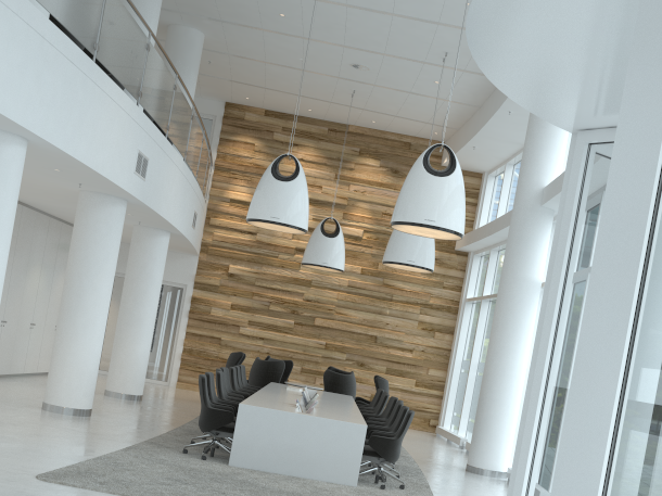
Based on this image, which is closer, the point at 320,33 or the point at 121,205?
the point at 121,205

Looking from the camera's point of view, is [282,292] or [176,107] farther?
[282,292]

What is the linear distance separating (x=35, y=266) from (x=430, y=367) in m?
9.03

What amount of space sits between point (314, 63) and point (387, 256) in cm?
453

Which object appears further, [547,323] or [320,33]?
[320,33]

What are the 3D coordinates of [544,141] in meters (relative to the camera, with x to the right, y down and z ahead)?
(3.32, -1.64, 15.12)

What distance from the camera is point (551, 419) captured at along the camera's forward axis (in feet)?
18.5

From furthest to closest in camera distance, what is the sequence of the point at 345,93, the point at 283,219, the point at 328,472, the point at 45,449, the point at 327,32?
the point at 345,93, the point at 327,32, the point at 283,219, the point at 328,472, the point at 45,449

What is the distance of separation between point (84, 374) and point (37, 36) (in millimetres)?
5472

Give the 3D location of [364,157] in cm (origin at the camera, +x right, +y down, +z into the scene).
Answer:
(78, -206, 2275)

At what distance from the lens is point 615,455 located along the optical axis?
107 inches

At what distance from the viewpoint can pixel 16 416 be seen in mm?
12310

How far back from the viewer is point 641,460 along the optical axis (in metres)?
2.66

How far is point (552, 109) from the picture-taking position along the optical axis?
5.58m

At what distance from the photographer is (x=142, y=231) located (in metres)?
17.5

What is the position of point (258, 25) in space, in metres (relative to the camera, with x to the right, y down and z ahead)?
(-1.20, -3.72, 17.00)

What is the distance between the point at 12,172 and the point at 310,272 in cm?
1286

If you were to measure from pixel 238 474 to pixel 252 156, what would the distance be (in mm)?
13264

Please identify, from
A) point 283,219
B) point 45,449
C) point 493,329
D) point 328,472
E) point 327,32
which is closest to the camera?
point 45,449

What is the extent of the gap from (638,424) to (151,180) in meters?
12.1

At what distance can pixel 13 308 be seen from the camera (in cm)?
1747

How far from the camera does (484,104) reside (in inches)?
741

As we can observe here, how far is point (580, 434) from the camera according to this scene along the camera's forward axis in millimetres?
2805
